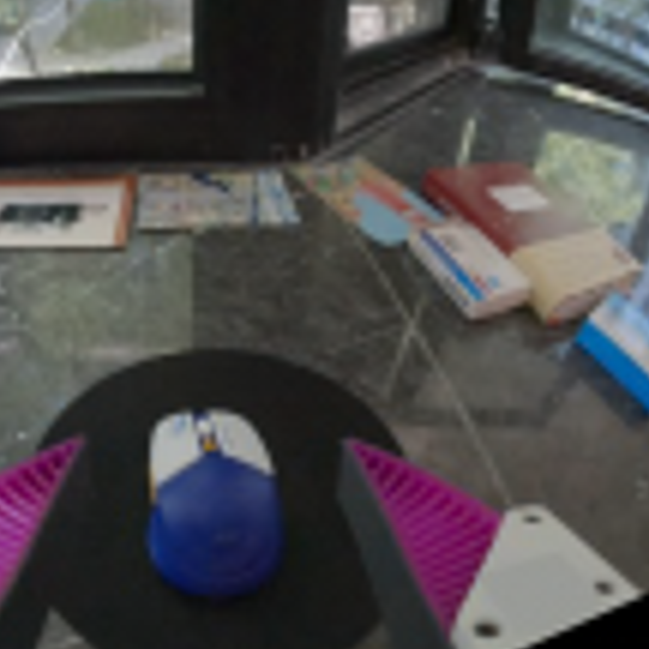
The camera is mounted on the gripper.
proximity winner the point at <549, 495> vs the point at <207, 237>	the point at <549, 495>
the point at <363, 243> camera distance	47.1 cm
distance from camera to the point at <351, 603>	24.1 cm
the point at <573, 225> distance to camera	49.6 cm
